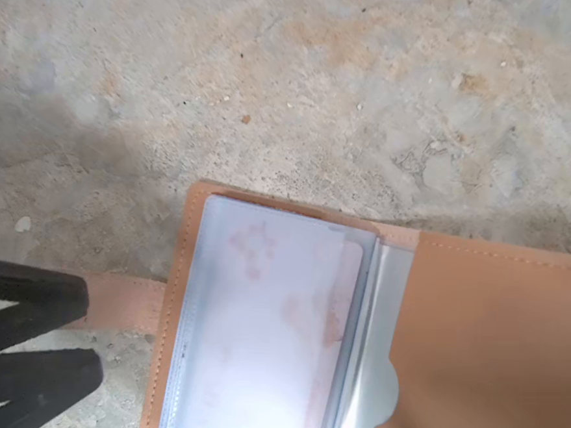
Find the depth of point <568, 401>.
About 103 mm
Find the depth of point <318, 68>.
About 182 mm
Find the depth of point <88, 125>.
About 212 mm
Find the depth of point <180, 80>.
About 200 mm
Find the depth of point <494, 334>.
About 118 mm
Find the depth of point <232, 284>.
About 174 mm
